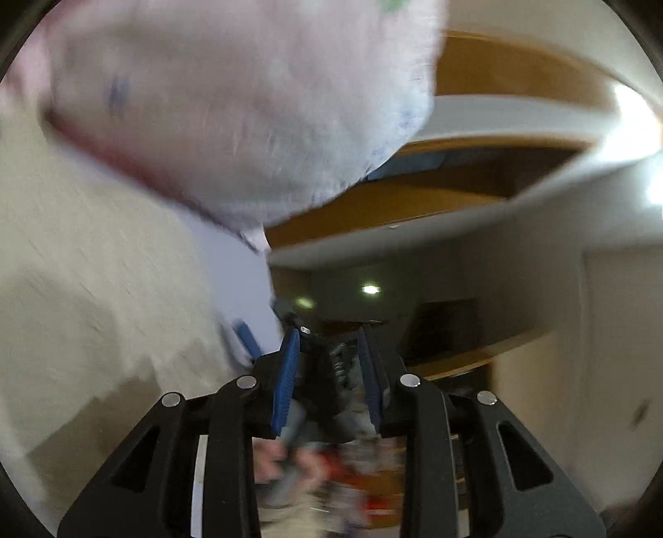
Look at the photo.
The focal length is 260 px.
> i need the depth for the garment at pixel x=255, y=103
[millimeters] Roughly is fine.
140
> What is the true 3D distance from the pillow at pixel x=232, y=104 to the garment at pixel x=255, y=103? [millimeters] Roughly is fine.
16
> How far is the pillow at pixel x=232, y=104 from where the picture was taken? [millimeters] Roughly is fine.
134
